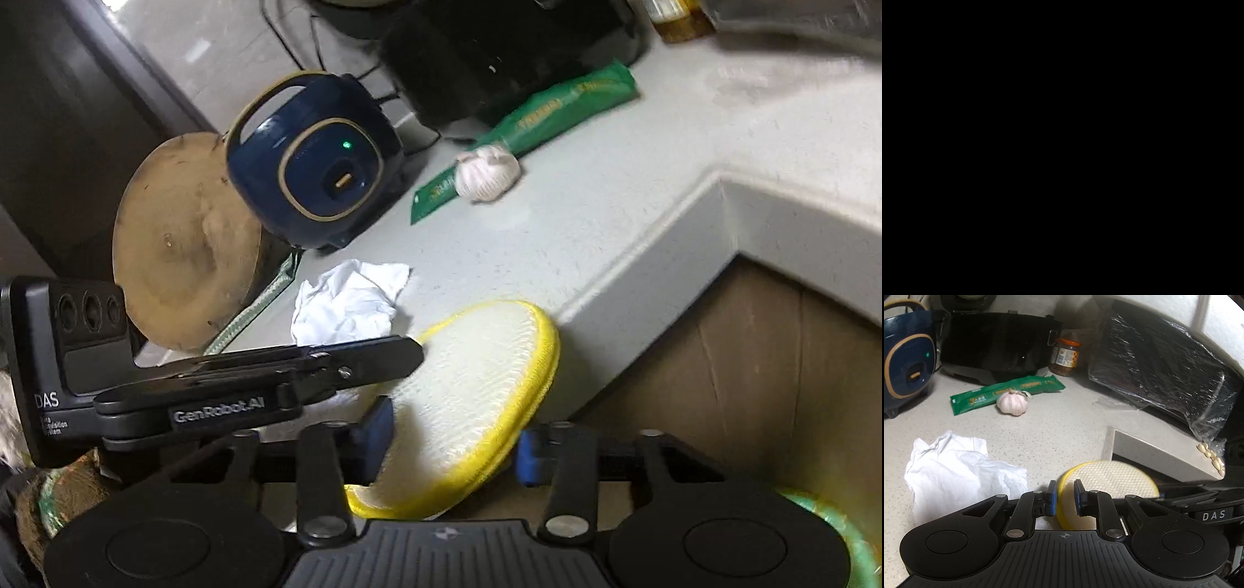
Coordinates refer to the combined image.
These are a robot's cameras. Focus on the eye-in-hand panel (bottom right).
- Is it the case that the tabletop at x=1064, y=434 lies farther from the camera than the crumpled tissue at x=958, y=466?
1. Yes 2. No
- 1.
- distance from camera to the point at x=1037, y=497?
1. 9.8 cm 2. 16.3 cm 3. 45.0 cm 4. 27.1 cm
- 1.
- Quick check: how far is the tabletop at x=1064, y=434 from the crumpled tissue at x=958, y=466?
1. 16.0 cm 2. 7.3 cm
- 1.
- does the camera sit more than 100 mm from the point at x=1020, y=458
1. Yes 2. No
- 1.
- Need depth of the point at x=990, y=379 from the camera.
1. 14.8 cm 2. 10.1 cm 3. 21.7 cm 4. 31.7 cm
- 4.
